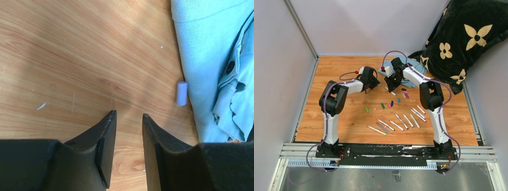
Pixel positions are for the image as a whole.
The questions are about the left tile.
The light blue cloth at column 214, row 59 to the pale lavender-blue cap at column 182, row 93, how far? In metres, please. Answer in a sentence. distance from the light blue cloth at column 214, row 59 to the pale lavender-blue cap at column 182, row 93 is roughly 0.055 metres
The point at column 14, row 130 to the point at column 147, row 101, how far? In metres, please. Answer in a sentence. distance from the point at column 14, row 130 to the point at column 147, row 101 is roughly 0.124 metres
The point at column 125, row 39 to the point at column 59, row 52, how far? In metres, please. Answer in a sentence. distance from the point at column 125, row 39 to the point at column 59, row 52 is roughly 0.057 metres
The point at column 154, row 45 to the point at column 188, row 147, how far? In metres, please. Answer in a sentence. distance from the point at column 154, row 45 to the point at column 188, row 147 is roughly 0.114 metres
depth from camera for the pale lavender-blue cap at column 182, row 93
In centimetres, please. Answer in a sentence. The pale lavender-blue cap at column 182, row 93 sits 19.8 centimetres from the camera.
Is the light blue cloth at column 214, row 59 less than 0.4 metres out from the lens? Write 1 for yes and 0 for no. 1
